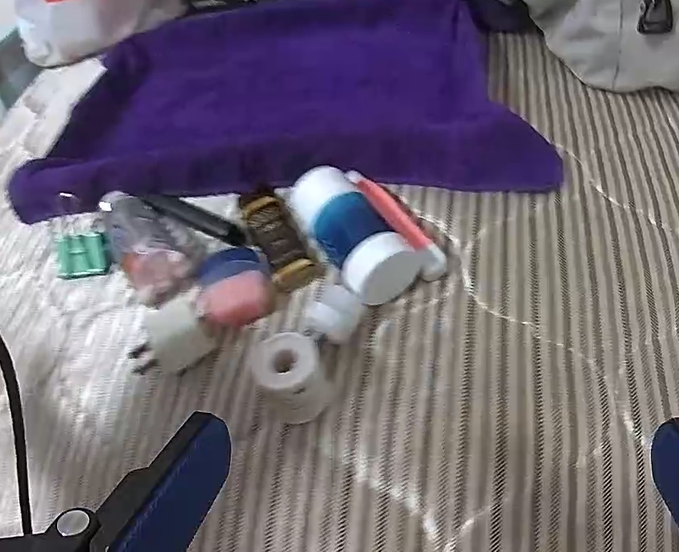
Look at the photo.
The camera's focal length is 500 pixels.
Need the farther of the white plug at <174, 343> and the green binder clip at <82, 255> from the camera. green binder clip
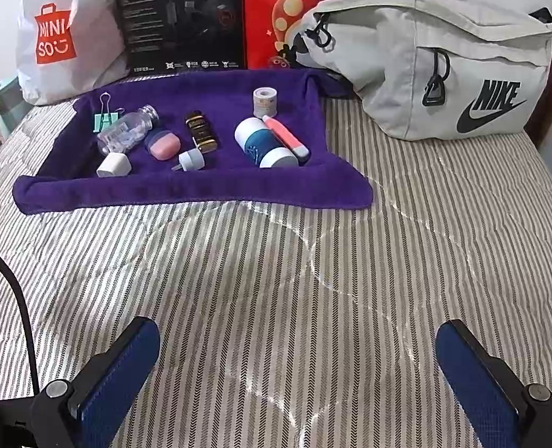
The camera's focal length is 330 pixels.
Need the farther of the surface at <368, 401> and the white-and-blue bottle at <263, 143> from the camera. white-and-blue bottle at <263, 143>
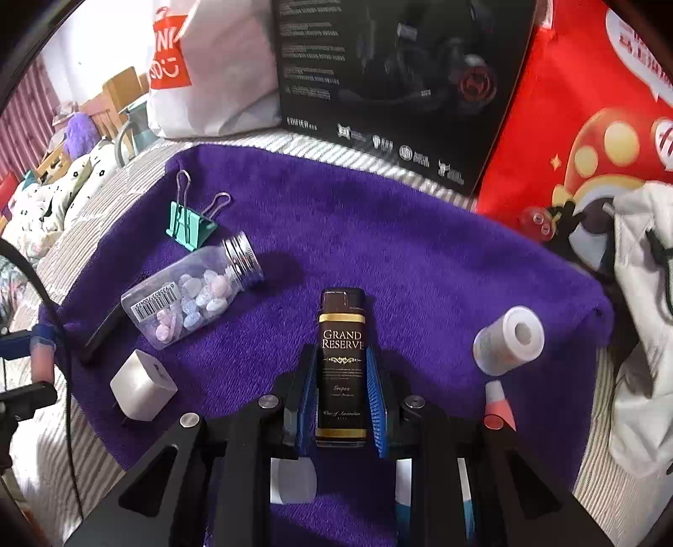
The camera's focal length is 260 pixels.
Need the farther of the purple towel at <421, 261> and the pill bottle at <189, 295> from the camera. purple towel
